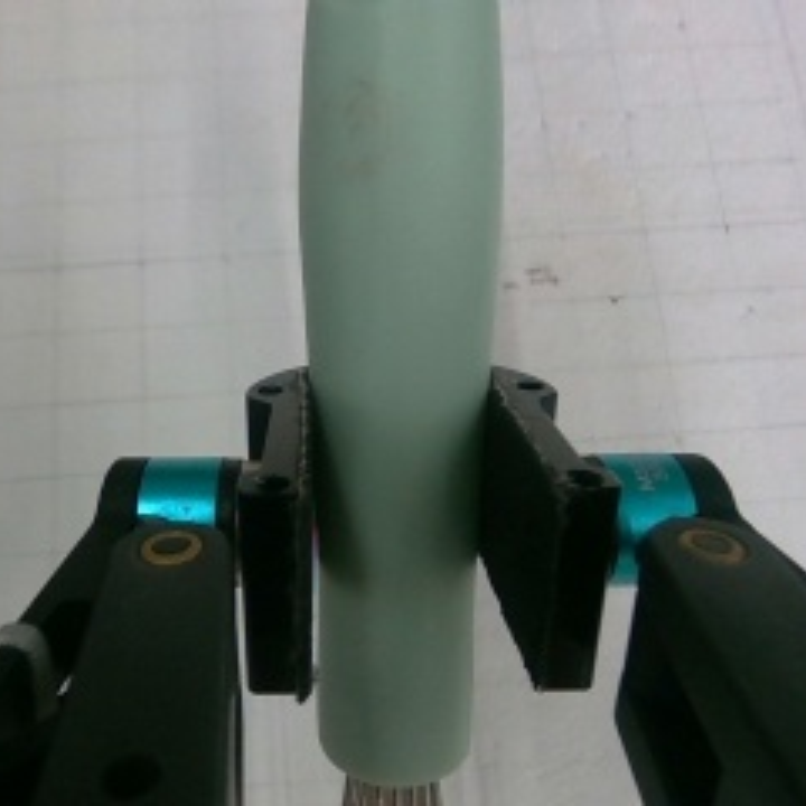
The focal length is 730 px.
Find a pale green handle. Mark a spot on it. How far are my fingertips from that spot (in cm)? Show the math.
Where the fingertips would meet: at (376, 444), depth ≈ 11.2 cm
Pale green handle: at (401, 142), depth ≈ 7.6 cm
Forward = object depth - fingertip depth = 7.6 - 11.2 = -3.6 cm
Right of the fingertips ≈ 0.0 cm
Down from the fingertips ≈ -3.4 cm
Straight-line distance = √(forward² + right² + down²) = √((-3.6)² + 0.0² + (-3.4)²) = 5.0 cm
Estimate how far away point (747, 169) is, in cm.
21.2
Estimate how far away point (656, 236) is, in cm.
20.6
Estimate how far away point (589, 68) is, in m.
0.219
